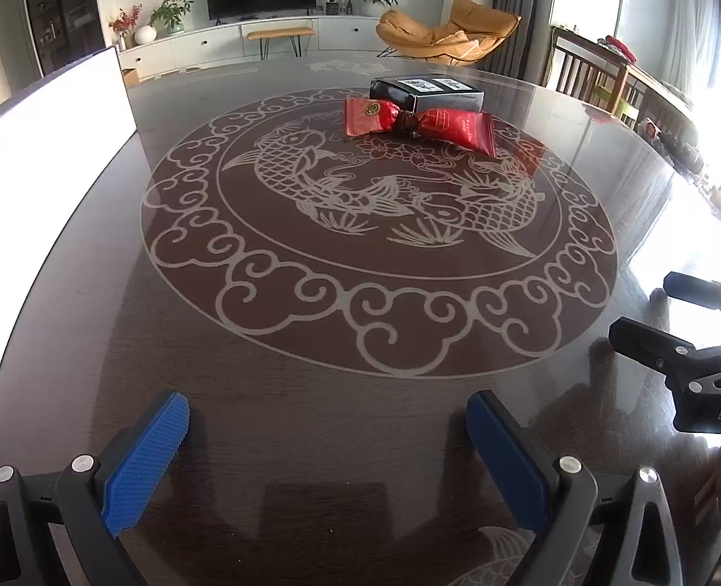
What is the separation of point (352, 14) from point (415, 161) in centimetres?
279.4

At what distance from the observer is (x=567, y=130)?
316mm

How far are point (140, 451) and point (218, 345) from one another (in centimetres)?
5.7

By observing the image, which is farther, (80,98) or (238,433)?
(80,98)

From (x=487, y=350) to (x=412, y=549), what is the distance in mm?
81

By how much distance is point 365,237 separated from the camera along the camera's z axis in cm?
15.9

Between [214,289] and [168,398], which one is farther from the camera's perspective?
[214,289]

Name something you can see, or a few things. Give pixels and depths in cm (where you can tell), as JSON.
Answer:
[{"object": "table", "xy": [236, 382], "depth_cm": 10.9}, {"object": "white panel", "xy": [12, 183]}]

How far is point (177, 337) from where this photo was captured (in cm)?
11.7

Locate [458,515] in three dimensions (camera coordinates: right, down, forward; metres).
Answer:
(0.034, 0.072, 0.087)

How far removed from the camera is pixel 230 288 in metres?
0.134

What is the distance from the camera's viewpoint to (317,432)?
4.01 inches

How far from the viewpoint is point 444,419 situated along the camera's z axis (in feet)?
0.354

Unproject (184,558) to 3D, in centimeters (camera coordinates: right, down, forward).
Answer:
(-5.3, 8.5, 6.8)

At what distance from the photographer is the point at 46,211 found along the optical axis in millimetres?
132

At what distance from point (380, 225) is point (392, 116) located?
111 mm

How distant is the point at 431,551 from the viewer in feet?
0.260
